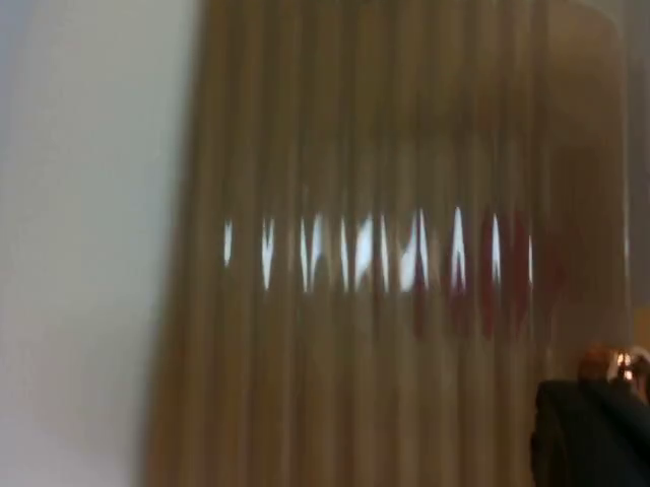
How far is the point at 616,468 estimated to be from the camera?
0.086m

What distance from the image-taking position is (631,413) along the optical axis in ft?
0.334

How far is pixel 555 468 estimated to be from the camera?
0.354 feet

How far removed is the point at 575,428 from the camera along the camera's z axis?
0.323ft

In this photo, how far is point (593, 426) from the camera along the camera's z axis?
9.8 centimetres

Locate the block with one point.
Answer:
[503,274]

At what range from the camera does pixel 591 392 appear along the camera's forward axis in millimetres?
111

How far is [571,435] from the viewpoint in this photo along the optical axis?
9.8cm

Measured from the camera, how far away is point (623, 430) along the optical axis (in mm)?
96
